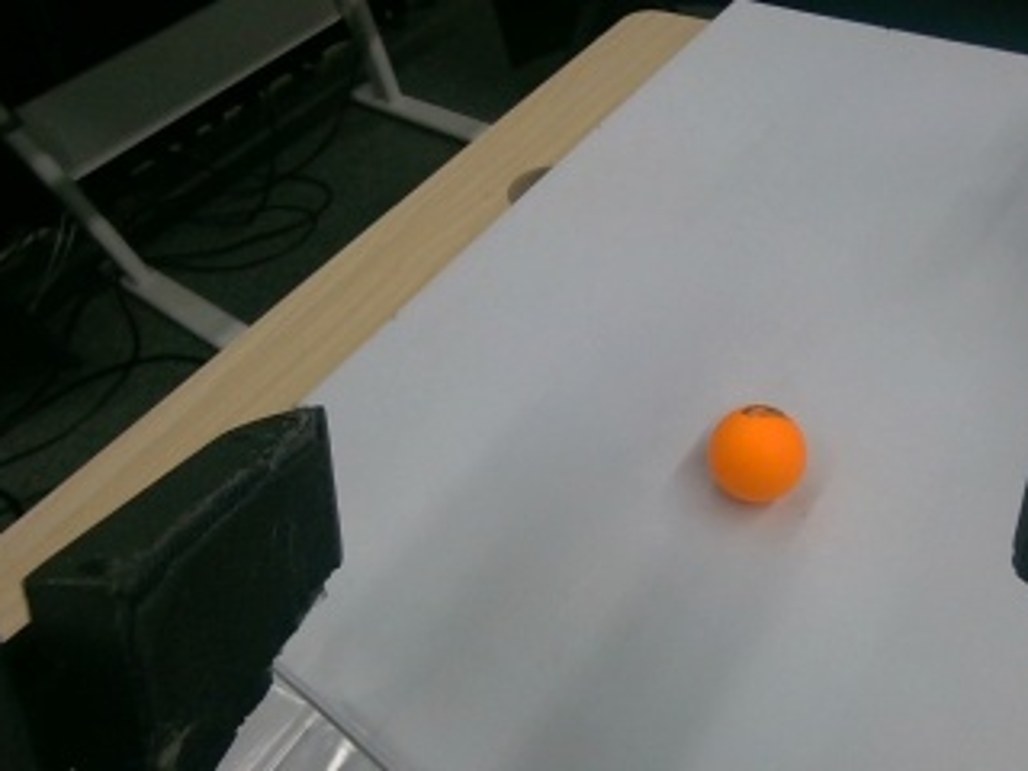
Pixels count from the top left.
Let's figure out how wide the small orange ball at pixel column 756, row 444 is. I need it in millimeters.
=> 39 millimeters
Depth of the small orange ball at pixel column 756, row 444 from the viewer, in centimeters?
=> 27.8 centimeters
